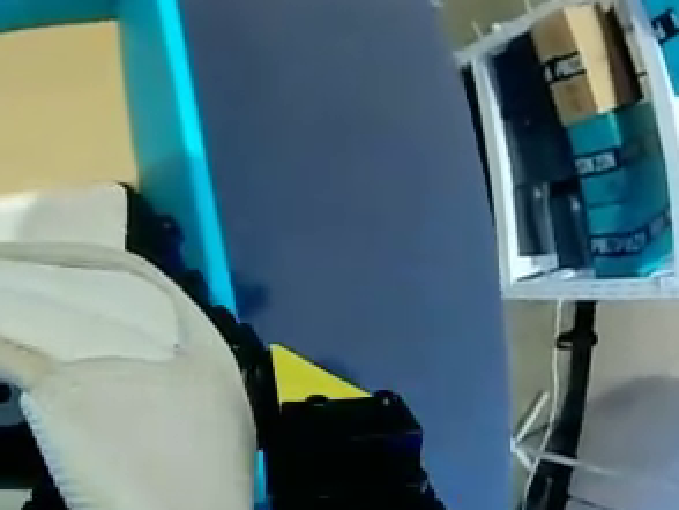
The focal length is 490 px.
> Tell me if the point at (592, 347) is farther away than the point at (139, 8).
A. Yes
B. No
A.
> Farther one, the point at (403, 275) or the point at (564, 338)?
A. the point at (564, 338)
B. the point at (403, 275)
A.
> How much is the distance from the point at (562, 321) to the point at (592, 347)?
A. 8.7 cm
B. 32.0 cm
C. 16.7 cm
C.
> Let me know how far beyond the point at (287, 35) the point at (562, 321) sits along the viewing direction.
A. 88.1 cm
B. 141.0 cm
B.
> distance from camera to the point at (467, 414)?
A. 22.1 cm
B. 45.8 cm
B.
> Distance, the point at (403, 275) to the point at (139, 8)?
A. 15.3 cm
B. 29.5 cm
B.
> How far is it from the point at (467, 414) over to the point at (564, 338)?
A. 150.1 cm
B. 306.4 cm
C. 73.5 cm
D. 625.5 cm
A.
